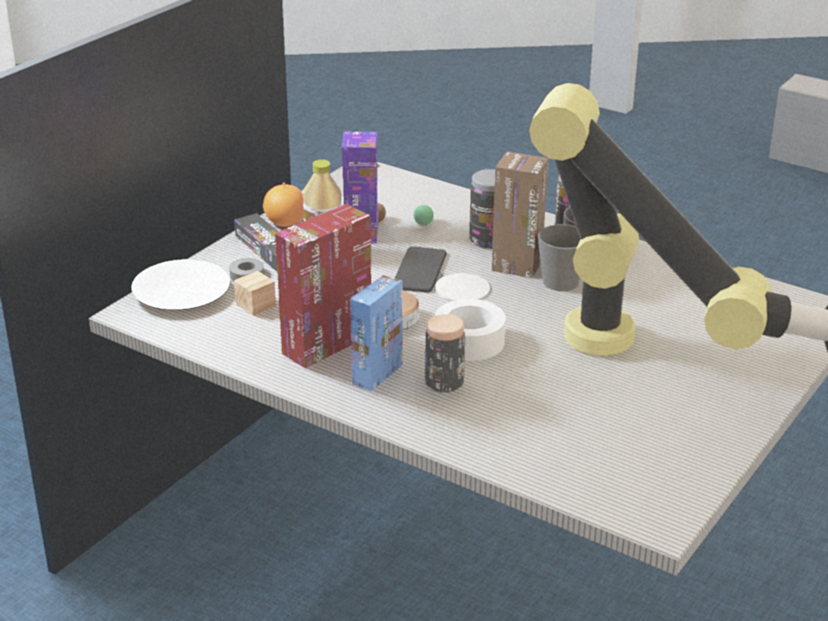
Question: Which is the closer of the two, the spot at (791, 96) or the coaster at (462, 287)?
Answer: The coaster at (462, 287).

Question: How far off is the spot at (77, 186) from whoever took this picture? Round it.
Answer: 2.6 m.

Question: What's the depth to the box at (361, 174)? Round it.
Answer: 2.5 m.

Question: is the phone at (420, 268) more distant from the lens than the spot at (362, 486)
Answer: No.

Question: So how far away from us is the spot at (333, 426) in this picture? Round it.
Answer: 2.2 m.

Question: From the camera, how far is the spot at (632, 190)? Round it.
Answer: 2.1 m.

